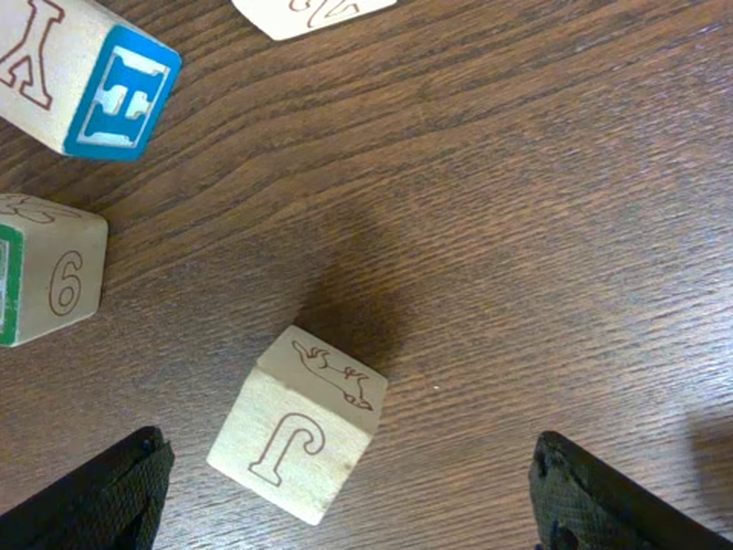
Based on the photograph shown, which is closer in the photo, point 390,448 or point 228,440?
point 228,440

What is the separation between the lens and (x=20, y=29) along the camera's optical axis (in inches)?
3.91

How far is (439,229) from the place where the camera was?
0.416 ft

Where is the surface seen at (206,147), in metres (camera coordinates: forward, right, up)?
(0.131, -0.043, 0.034)

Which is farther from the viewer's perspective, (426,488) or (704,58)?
(426,488)

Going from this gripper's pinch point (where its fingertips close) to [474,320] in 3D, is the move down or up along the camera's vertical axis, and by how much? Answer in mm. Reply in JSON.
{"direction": "up", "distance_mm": 23}

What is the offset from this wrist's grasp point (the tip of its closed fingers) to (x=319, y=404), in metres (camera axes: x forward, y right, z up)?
(0.013, -0.006, 0.006)

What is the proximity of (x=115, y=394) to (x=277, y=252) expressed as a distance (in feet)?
0.231

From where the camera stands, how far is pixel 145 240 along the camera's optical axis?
0.138 metres

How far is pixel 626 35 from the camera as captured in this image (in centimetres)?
11.3

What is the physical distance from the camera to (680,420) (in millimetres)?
128

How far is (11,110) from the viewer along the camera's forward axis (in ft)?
0.339

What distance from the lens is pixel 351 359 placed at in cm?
13.4

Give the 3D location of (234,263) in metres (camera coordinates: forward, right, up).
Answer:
(0.136, -0.037, 0.003)

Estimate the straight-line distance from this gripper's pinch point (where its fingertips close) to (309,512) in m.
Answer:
0.029

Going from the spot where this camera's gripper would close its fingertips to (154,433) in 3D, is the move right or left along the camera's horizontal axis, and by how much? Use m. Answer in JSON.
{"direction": "left", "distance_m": 0.035}

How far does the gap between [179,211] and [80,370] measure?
6.2cm

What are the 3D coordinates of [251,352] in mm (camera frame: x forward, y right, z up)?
(140, -33, -22)

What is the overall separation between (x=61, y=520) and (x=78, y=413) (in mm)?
108

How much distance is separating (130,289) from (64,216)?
2.7 centimetres

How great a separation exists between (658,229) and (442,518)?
3.78 inches

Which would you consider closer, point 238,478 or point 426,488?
point 238,478

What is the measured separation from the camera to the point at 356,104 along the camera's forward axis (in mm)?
124

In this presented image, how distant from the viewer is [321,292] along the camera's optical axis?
13.4 centimetres

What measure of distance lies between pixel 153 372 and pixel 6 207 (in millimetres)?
59
